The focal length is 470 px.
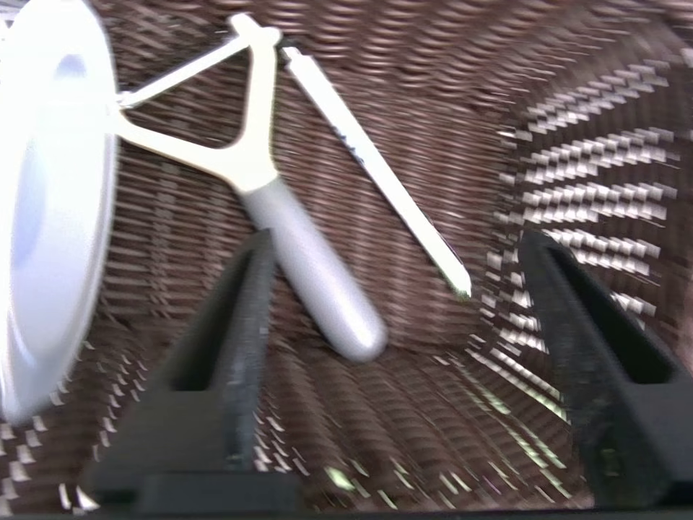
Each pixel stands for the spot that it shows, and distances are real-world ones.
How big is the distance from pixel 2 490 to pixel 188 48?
169mm

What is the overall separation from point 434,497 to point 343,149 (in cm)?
15.3

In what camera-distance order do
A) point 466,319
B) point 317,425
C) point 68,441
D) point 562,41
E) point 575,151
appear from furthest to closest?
point 466,319
point 575,151
point 562,41
point 317,425
point 68,441

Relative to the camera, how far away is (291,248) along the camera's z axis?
0.678 feet

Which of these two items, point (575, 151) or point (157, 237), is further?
point (575, 151)

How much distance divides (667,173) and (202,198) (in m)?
0.193

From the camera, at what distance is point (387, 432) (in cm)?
16.3

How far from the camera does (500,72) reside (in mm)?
218

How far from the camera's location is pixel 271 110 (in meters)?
0.210

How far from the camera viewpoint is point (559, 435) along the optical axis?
0.186 meters

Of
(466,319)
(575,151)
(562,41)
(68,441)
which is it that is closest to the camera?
(68,441)

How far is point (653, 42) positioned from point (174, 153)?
0.649 feet

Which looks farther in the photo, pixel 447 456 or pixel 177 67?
pixel 177 67

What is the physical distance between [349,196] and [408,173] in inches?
1.35

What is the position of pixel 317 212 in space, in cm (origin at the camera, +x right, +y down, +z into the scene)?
(-1.3, -2.2, 22.0)

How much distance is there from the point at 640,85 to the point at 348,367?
174mm

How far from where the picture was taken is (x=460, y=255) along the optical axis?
247 millimetres

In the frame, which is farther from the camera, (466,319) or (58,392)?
(466,319)

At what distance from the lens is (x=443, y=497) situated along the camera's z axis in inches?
5.48

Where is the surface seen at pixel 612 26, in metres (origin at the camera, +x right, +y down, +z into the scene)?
(0.105, -0.092, 0.179)

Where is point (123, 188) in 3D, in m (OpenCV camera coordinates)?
(-0.091, -0.029, 0.191)

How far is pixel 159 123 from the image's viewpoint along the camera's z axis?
0.640 feet

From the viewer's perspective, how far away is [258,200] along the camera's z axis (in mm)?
203
